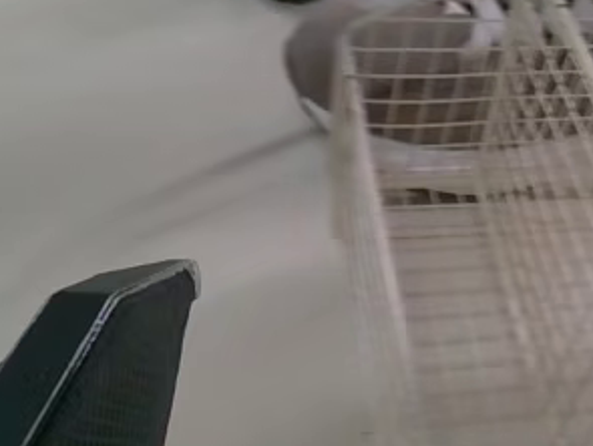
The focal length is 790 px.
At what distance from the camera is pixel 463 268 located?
0.332 metres

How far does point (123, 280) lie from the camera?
0.086m

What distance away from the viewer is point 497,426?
0.279 metres

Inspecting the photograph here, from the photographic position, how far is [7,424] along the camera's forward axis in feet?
0.208

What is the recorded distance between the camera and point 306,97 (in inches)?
14.51

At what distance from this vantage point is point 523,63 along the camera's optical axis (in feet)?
1.005

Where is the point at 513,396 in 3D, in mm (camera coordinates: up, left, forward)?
(-66, -82, 287)

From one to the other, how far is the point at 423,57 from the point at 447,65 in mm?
12

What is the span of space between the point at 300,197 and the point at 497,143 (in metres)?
0.092

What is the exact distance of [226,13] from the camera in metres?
0.469

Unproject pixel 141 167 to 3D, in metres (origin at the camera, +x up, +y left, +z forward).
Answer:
(0.025, 0.070, 0.380)

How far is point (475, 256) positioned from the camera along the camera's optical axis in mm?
336

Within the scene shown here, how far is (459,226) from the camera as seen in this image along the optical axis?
0.349 metres

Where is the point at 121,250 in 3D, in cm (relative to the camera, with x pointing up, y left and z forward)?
(-1.2, 7.3, 34.6)
